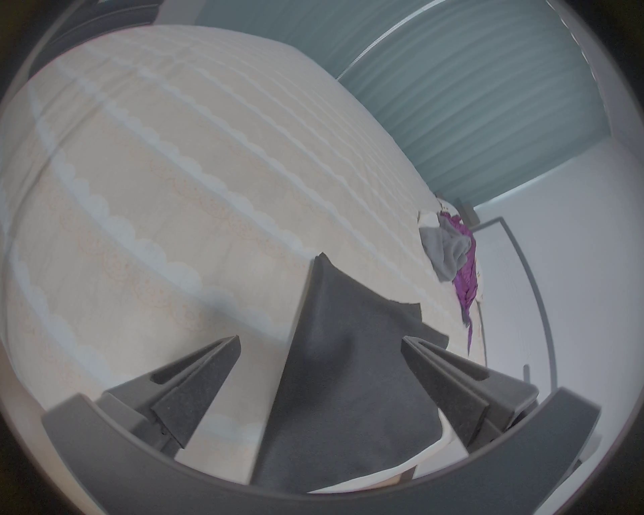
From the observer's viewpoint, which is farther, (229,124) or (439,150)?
(439,150)

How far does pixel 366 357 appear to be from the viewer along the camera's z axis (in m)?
0.148

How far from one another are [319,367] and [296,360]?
0.020 m

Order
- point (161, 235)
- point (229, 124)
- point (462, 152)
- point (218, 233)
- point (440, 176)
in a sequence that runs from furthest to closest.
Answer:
1. point (440, 176)
2. point (462, 152)
3. point (229, 124)
4. point (218, 233)
5. point (161, 235)

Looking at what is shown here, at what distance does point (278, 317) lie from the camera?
0.128 meters

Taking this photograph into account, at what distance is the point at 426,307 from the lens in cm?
31.3

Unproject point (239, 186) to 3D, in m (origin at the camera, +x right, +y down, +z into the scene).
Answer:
(-0.074, -0.065, 0.143)

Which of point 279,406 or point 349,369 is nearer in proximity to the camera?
point 279,406

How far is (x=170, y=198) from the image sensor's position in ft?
0.331

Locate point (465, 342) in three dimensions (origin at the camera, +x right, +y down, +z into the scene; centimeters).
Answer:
(52.9, 31.2, 48.6)

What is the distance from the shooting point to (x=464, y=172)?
1.188m

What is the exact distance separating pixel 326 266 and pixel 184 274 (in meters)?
0.116

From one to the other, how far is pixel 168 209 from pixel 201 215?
0.025 meters

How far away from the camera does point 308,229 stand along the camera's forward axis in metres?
0.179

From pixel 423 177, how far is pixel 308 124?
157.1 centimetres

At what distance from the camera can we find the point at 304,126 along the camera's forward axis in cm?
25.8

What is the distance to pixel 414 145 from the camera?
1194 mm

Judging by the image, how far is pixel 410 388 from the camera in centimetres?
17.2

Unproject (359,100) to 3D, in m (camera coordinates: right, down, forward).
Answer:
(0.291, -1.212, 1.047)

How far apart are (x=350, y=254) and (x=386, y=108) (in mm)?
1485

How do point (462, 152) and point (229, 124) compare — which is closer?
point (229, 124)

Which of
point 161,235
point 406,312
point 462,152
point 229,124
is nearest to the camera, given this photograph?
point 161,235

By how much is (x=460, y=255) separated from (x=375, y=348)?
1.447 feet
